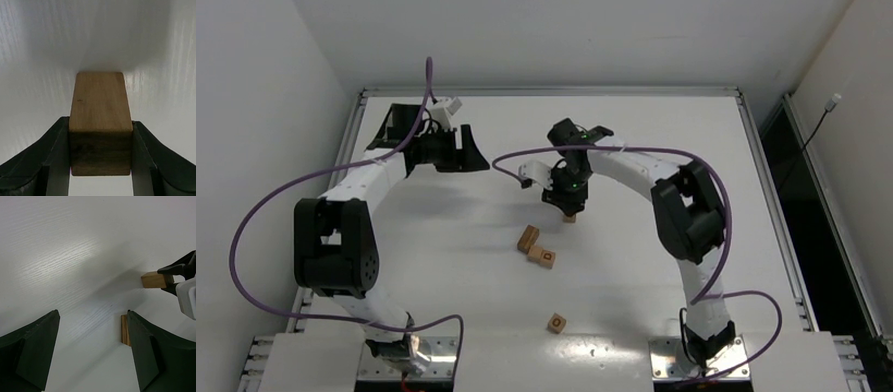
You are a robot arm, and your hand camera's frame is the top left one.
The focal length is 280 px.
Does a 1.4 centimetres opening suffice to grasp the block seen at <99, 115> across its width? no
